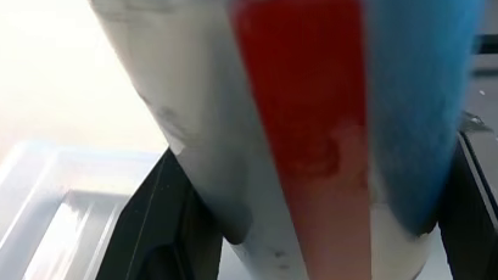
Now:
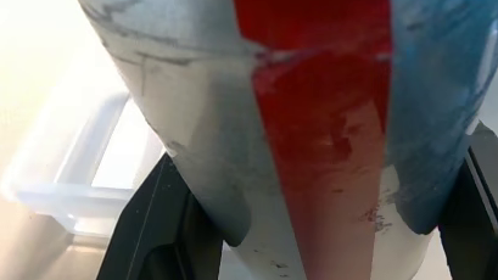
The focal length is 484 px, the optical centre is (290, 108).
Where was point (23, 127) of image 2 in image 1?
out of view
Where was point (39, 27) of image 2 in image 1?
out of view
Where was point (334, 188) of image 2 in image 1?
on the gripper
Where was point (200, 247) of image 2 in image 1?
on the gripper
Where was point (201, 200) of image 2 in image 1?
on the gripper
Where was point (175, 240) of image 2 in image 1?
on the gripper
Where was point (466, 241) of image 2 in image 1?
on the gripper
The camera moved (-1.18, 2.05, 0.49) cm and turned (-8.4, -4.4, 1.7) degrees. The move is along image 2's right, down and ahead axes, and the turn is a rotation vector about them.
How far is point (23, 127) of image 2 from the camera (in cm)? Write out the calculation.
In image 1: out of view, so can't triangulate
Estimated depth ≈ 24.4 cm
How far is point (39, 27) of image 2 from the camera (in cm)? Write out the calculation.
In image 1: out of view, so can't triangulate
Estimated depth ≈ 29.7 cm
